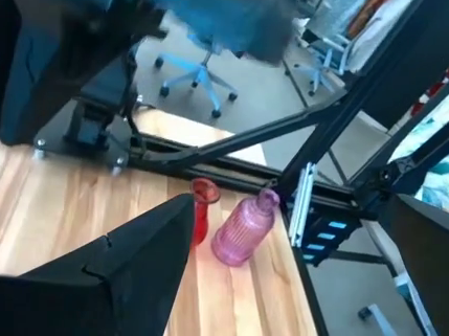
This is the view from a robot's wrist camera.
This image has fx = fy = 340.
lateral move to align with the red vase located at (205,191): left: 9.4 cm
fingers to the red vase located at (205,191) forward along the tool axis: 31.6 cm
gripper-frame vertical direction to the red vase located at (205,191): down
